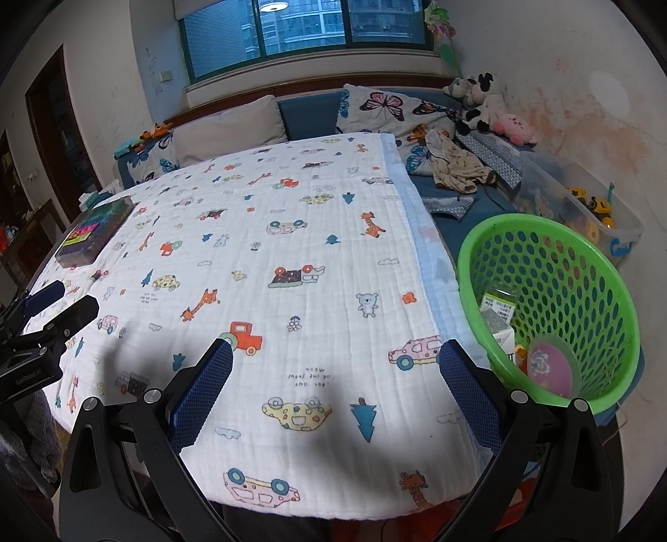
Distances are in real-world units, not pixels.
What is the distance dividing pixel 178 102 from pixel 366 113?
5.077 feet

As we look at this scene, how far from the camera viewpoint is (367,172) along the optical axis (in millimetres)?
416

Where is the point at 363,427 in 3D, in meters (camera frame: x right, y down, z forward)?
(0.019, 0.108, 0.150)

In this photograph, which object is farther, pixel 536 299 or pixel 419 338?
pixel 536 299

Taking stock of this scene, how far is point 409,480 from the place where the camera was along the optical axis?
0.118m

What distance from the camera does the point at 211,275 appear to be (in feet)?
0.898

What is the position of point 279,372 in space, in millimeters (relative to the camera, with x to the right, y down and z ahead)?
(-44, 81, 187)

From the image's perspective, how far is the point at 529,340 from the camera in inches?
14.31

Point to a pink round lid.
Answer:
(549, 367)

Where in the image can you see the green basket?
(592, 317)

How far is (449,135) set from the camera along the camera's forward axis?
107.5 cm

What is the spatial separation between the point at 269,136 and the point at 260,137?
0.139 feet

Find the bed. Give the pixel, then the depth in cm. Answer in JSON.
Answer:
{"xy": [292, 258], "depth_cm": 27.8}

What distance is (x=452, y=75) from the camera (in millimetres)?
1291

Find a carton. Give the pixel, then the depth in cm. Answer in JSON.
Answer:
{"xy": [498, 323], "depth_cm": 23.5}

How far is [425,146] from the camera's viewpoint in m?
1.021

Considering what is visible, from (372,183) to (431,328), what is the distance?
0.840ft

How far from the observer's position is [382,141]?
1.717 ft

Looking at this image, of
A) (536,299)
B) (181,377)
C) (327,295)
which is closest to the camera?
(181,377)

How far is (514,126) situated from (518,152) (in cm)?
16.8

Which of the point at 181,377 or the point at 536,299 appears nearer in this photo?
the point at 181,377
